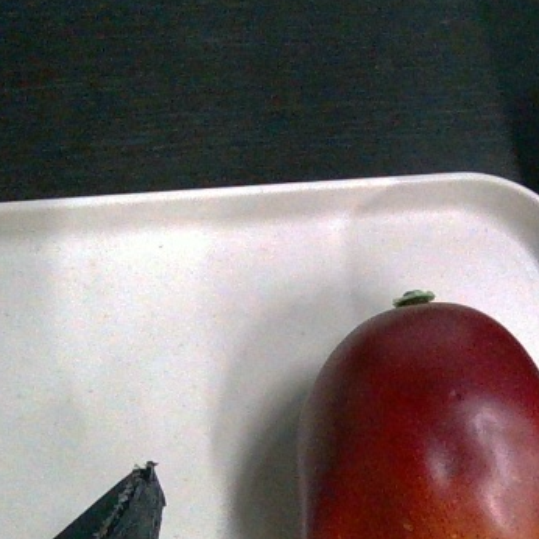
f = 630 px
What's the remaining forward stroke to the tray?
~6.4 centimeters
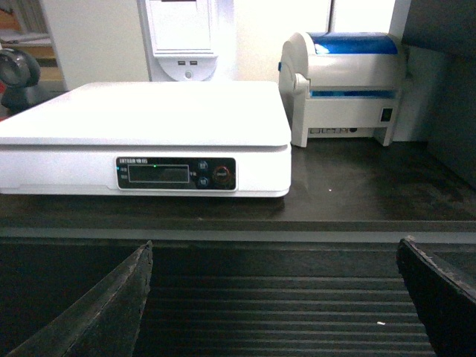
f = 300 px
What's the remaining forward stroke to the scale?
~23.0 centimeters
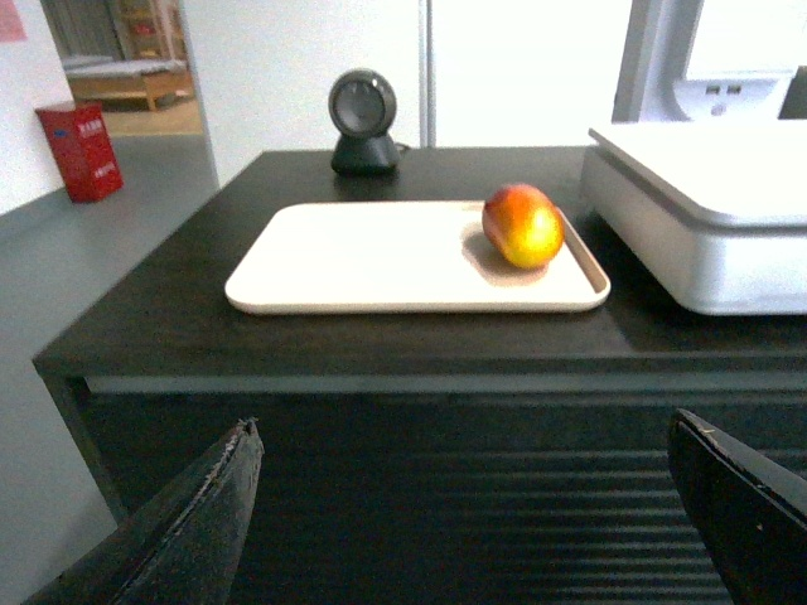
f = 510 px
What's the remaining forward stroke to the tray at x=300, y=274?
~33.2 centimeters
